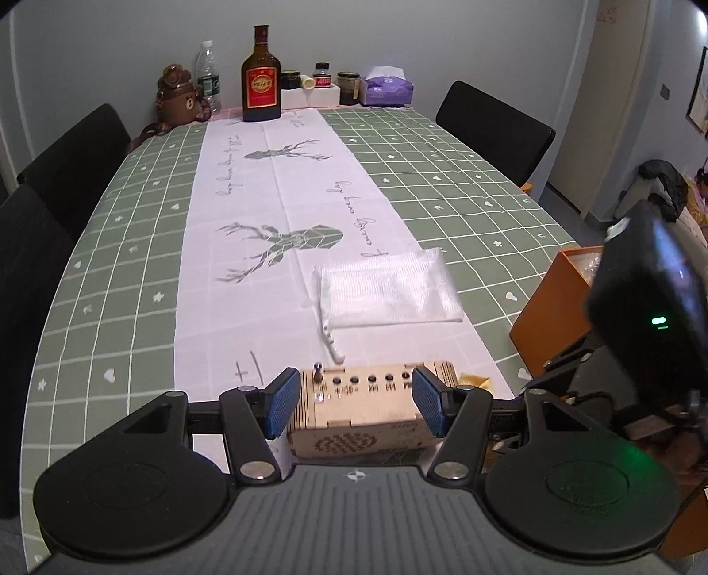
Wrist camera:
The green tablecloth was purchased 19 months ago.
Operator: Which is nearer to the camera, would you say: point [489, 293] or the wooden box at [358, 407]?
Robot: the wooden box at [358, 407]
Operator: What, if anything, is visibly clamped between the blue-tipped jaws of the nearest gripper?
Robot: Nothing visibly clamped; the jaws are apart
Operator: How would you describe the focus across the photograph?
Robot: The table and the items on it are reasonably sharp, while the dark device in the right foreground is blurred.
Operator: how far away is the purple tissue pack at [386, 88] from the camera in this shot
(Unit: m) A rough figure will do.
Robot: about 0.83 m
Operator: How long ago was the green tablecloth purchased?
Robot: 19 months ago
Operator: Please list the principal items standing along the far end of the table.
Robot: Brown figure, clear bottle, dark bottle, jars, tissue pack
